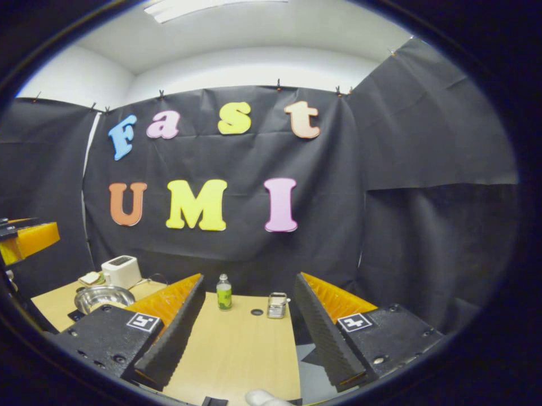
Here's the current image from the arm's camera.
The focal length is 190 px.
Relative to the camera, the point at x=340, y=182 sits at a depth of 36 inches.
Comparing the point at x=195, y=339 with the point at x=388, y=231, the object at greater depth is the point at x=388, y=231.
From the viewpoint of this photo, the point at x=363, y=114 is 32 inches away.
Measured from the camera, the point at x=244, y=176 is 37 inches away.
The photo places the point at x=365, y=213 at a depth of 35 inches.
A string stretched from the point at x=195, y=339 to the point at x=221, y=168 would measure 36 inches.
The camera is separated from the point at x=221, y=168 by 37 inches.
